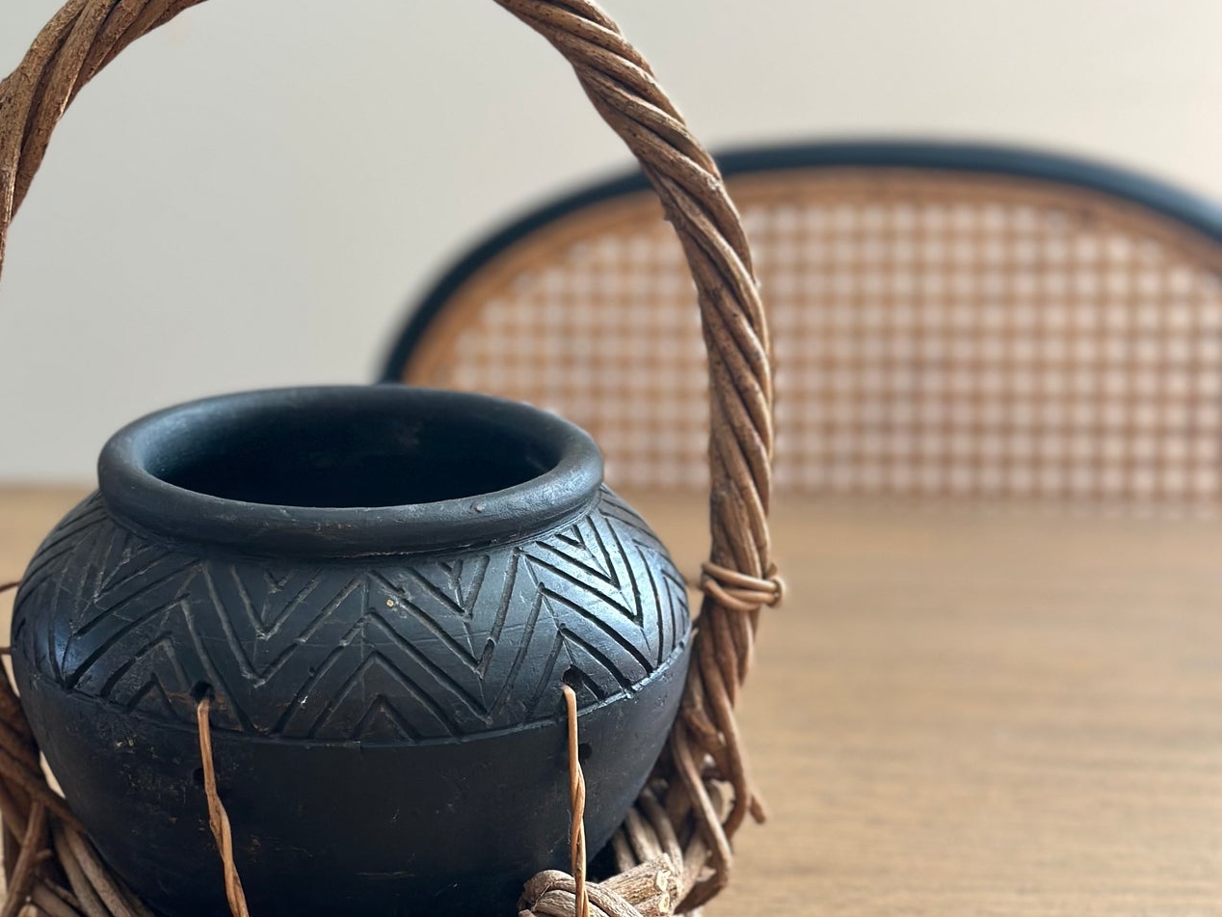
Quick one: depth of point <782, 876>? -> ~763mm
From this vantage point, how far off is the planter in basket at <344, 635>? -> ~589mm
Estimate the real-world distance between the black ceramic pot at <348, 660> and point <493, 625>. -> ~35mm
Say the depth of the black ceramic pot at <348, 660>. -> ~587mm
